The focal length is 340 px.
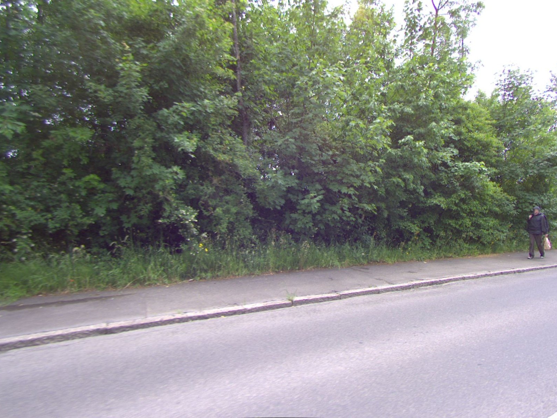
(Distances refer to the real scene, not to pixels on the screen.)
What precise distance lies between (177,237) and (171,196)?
1589 millimetres

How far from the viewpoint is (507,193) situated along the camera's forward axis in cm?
1338

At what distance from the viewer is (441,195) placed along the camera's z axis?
1044 centimetres

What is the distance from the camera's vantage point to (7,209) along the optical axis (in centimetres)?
563

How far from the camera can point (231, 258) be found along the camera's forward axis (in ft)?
24.3

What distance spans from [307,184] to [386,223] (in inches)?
137

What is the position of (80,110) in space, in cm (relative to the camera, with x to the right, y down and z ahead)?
(-362, -173, 633)

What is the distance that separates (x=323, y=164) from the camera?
30.5ft

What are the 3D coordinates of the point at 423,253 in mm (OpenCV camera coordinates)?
(4266, 1254, 10016)

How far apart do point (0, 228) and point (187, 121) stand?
361 cm

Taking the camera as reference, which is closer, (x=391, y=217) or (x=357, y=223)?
(x=357, y=223)

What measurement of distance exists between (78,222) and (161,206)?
1.60 metres

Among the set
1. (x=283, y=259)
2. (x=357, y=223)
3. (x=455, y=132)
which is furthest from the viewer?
(x=455, y=132)

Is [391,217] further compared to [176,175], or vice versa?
[391,217]

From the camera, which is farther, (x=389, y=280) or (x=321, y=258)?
(x=321, y=258)

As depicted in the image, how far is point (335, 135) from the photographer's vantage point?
361 inches

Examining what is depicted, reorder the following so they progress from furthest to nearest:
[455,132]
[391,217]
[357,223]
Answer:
[455,132] → [391,217] → [357,223]

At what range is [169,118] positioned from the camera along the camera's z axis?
19.7ft

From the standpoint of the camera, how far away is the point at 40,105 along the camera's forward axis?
20.1 feet

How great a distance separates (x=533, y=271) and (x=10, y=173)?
12137mm

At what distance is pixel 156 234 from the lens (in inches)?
298

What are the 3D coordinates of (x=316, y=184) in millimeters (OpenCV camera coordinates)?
(953, -594, 8502)

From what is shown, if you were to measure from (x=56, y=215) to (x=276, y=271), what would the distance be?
420cm
